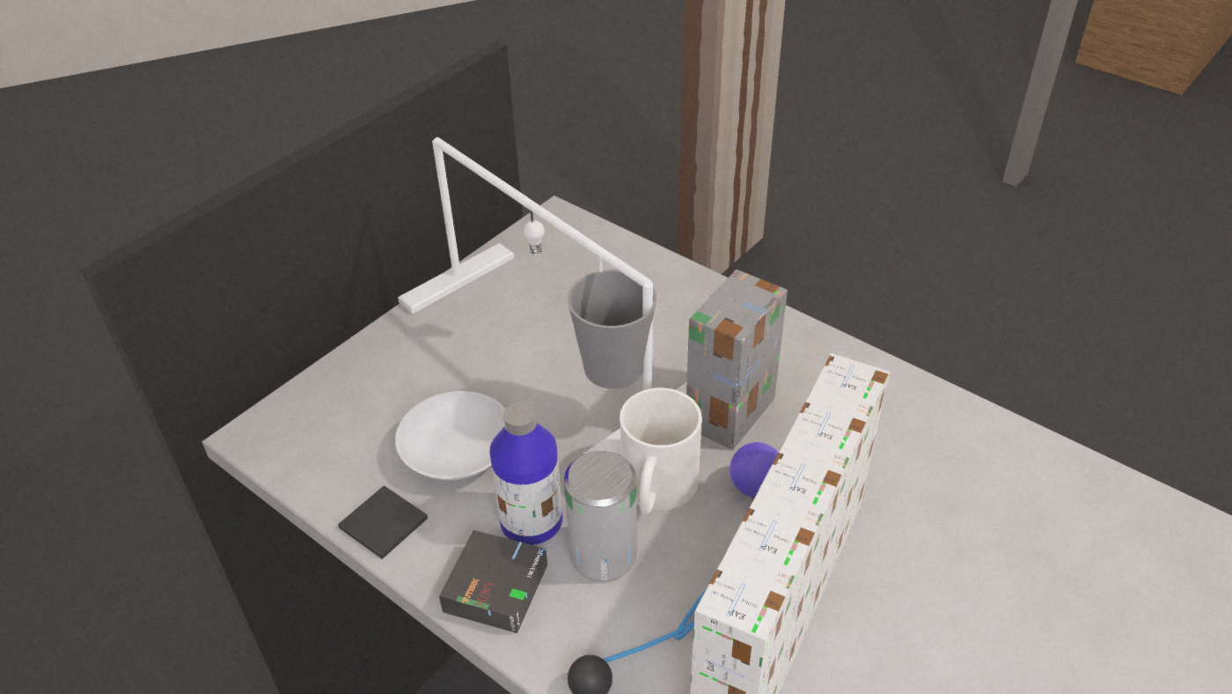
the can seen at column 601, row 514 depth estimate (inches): 38.2
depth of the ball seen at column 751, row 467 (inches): 42.5
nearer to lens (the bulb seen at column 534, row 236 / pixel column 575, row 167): bulb seen at column 534, row 236
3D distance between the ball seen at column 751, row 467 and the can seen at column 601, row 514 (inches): 7.4
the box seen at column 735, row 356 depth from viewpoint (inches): 42.2
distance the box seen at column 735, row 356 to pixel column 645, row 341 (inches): 3.6
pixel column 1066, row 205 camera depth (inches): 119.2
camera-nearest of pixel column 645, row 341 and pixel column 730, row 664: pixel column 730, row 664
